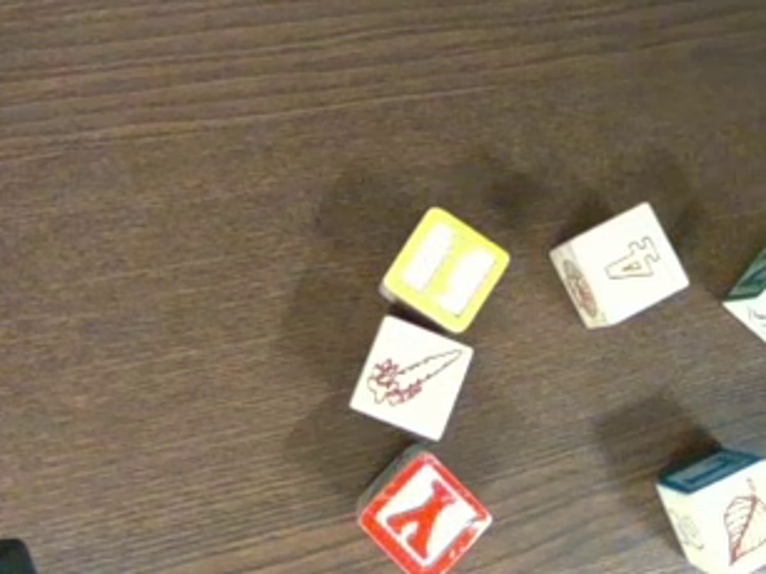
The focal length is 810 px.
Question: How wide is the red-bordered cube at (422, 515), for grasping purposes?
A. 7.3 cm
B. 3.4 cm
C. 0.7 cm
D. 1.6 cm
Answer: B.

